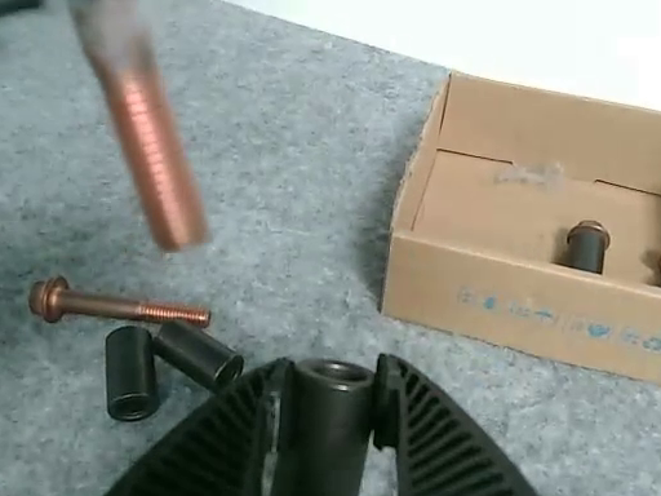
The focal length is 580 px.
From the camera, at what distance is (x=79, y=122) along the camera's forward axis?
38.2 centimetres

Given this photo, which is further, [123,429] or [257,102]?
[257,102]

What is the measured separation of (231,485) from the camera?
0.089 metres

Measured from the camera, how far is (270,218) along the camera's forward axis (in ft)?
1.044

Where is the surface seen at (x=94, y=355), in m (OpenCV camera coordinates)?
(-0.097, 0.045, 0.247)

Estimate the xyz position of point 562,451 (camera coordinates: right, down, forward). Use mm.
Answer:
(90, 79, 219)

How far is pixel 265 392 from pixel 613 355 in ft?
0.602

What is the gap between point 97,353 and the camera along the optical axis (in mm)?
248

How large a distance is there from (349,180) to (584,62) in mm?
206

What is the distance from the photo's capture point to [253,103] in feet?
1.350

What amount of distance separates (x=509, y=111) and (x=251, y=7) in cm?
30.1

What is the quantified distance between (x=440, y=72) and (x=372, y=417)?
1.279 ft

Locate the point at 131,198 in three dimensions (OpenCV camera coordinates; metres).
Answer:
(-0.109, -0.027, 0.327)

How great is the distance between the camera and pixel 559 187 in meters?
0.347

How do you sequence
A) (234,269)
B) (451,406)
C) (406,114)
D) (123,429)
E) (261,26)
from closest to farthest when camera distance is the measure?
(451,406) < (123,429) < (234,269) < (406,114) < (261,26)

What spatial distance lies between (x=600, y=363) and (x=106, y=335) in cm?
21.3

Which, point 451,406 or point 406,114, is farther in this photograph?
point 406,114

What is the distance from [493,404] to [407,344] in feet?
0.148

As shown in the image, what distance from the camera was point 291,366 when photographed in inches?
4.94

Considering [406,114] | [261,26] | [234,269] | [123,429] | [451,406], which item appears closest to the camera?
[451,406]

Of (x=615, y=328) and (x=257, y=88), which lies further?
(x=257, y=88)

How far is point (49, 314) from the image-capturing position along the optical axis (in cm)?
25.6

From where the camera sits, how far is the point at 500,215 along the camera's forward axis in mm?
327
